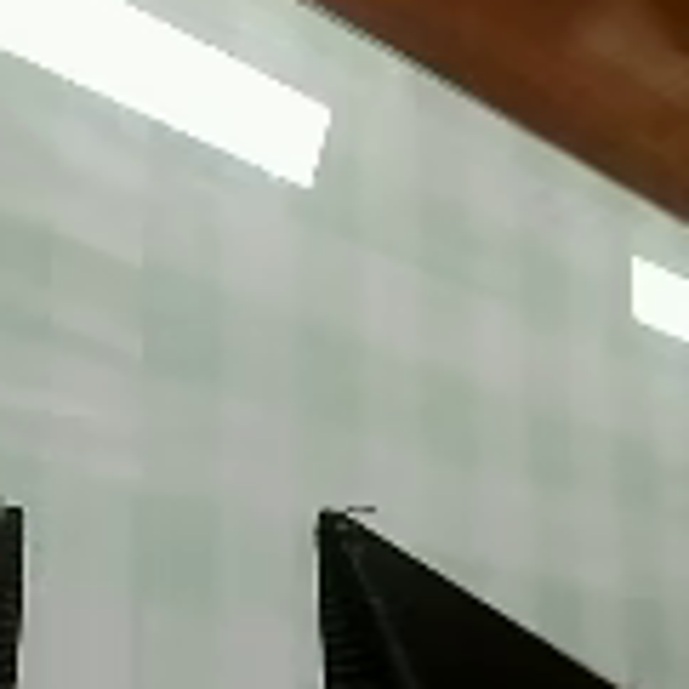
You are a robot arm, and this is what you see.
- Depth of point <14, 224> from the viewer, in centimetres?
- 43.2 centimetres
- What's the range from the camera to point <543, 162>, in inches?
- 27.5 inches
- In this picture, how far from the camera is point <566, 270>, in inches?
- 27.2 inches
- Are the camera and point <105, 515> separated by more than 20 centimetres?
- Yep
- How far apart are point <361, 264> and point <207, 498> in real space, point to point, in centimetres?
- 13.8 centimetres
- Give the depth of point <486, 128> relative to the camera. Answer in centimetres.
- 66.3 centimetres
